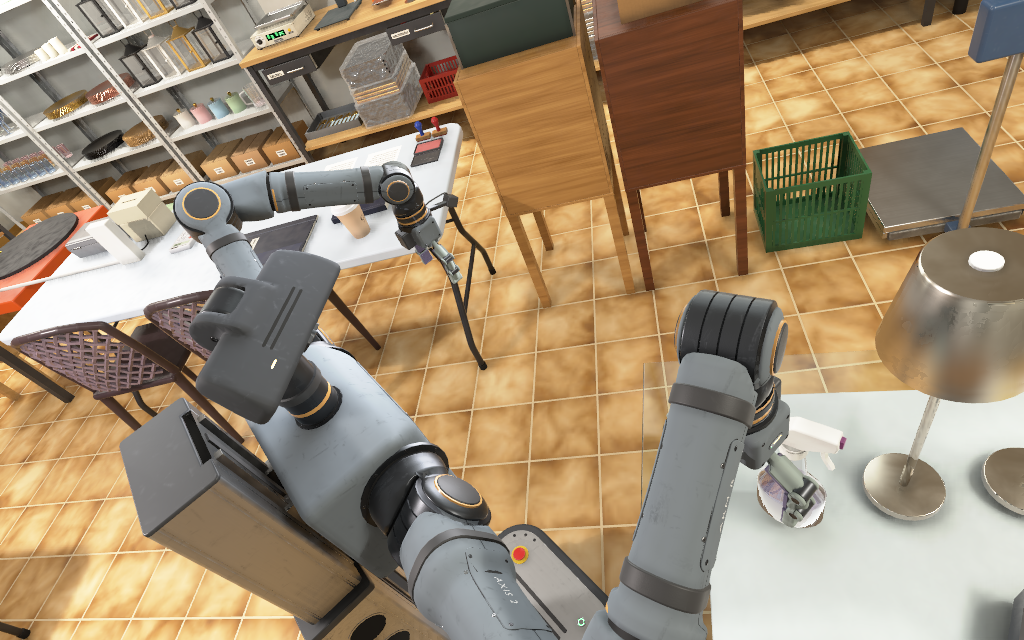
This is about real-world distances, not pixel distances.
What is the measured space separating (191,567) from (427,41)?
3.349m

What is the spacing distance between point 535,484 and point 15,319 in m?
2.187

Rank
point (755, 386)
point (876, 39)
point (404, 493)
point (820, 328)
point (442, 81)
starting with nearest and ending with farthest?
point (755, 386)
point (404, 493)
point (820, 328)
point (876, 39)
point (442, 81)

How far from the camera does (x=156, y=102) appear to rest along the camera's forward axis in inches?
169.25

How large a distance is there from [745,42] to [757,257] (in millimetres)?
1939

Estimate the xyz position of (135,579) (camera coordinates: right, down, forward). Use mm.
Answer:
(-1433, 988, 2144)

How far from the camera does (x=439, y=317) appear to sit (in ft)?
8.590

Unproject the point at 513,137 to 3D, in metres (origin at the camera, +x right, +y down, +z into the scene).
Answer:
(0.005, -0.602, 1.856)

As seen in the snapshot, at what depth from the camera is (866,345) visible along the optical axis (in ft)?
6.091

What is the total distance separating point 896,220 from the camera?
2.065 metres

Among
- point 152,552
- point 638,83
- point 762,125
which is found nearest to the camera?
point 638,83

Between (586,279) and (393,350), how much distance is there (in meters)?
0.928

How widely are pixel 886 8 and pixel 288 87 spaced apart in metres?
3.812

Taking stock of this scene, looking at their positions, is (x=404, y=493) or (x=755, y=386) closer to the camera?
(x=755, y=386)

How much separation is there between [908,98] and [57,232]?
4162mm

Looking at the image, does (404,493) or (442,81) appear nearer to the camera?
(404,493)

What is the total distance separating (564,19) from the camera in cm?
165.3

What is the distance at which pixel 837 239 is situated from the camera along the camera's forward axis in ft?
7.143

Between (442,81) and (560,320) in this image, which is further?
(442,81)

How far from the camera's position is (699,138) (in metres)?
1.810

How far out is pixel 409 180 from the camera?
3.386 ft

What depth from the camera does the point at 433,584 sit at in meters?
0.547

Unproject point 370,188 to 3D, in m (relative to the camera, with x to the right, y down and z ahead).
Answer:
(-0.256, -0.238, 1.021)
